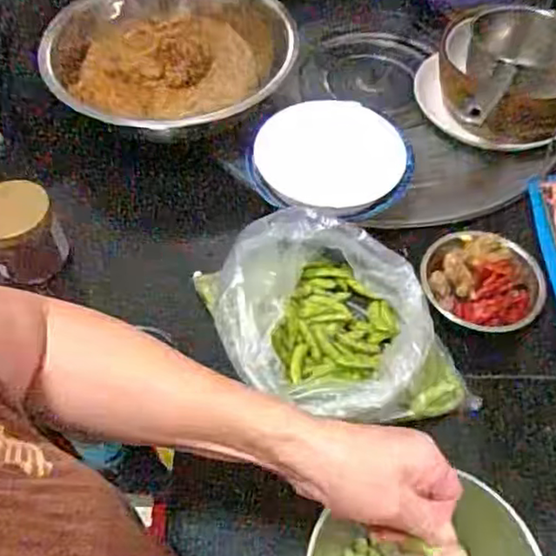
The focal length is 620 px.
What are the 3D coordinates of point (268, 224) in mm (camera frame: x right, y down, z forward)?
(-10, -56, 654)

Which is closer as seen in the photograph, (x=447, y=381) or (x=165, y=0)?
(x=447, y=381)

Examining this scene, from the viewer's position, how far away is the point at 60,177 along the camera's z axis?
83.9 centimetres

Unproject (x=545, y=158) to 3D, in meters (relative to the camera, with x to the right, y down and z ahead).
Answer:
(0.337, -0.150, 0.773)

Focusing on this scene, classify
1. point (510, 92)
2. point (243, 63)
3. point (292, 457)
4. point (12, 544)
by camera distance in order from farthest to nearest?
point (243, 63)
point (510, 92)
point (292, 457)
point (12, 544)

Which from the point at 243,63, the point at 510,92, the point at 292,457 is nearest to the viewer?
the point at 292,457

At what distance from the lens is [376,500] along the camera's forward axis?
38.1cm

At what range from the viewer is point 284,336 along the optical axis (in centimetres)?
64.5

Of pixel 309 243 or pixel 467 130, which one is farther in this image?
pixel 467 130

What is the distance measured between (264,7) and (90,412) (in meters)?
0.735

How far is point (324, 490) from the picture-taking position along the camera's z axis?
1.276 feet

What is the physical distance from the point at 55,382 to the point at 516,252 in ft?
1.668

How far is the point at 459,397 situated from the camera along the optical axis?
24.47 inches

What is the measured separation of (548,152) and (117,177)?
1.850 feet

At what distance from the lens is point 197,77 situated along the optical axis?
0.815 m

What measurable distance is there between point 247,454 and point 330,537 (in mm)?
202

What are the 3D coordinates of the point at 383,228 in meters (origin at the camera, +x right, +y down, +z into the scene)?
(0.131, -0.062, 0.769)

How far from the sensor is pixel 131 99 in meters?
0.821

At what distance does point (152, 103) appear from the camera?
0.817m

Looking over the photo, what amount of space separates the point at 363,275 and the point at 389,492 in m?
0.335

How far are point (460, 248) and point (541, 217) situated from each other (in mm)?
146

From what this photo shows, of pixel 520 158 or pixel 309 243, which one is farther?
pixel 520 158

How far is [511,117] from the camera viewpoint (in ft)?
2.572
